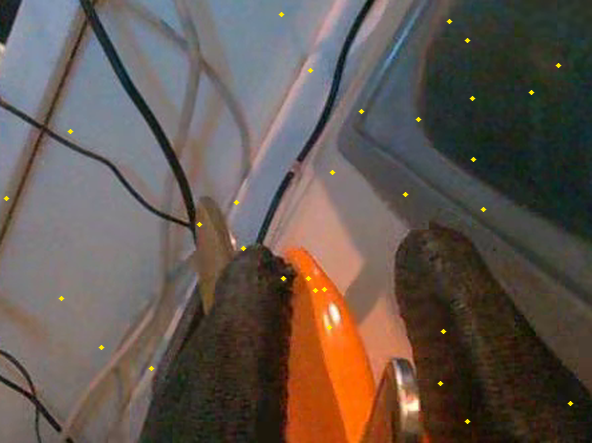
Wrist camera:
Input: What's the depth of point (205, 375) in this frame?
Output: Around 2.6 in
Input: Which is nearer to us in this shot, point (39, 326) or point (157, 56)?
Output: Point (157, 56)
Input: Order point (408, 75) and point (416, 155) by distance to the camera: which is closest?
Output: Point (416, 155)
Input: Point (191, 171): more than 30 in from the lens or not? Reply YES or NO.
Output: NO
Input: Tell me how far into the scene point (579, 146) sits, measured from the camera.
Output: Around 13.6 in
